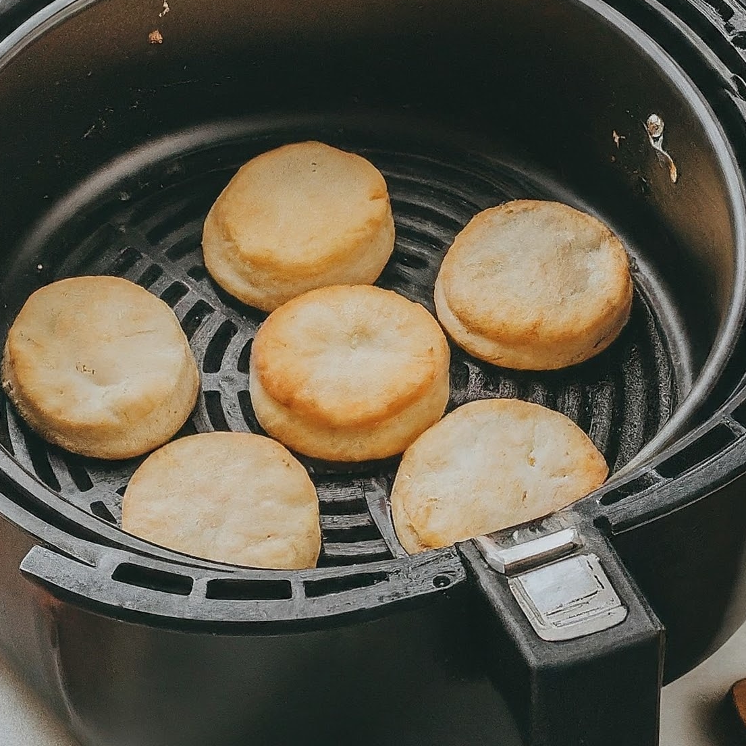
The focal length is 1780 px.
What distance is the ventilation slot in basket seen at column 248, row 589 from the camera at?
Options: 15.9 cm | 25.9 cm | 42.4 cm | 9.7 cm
42.4 cm
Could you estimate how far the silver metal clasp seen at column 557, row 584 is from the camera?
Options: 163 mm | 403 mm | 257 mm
403 mm
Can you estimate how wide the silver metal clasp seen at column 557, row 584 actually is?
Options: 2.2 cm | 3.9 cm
2.2 cm
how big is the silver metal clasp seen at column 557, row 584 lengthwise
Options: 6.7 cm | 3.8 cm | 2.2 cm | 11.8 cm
3.8 cm
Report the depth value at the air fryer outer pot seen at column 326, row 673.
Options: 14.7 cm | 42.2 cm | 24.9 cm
42.2 cm
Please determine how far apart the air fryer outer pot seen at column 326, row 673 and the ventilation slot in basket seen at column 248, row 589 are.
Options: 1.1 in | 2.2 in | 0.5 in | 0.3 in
1.1 in
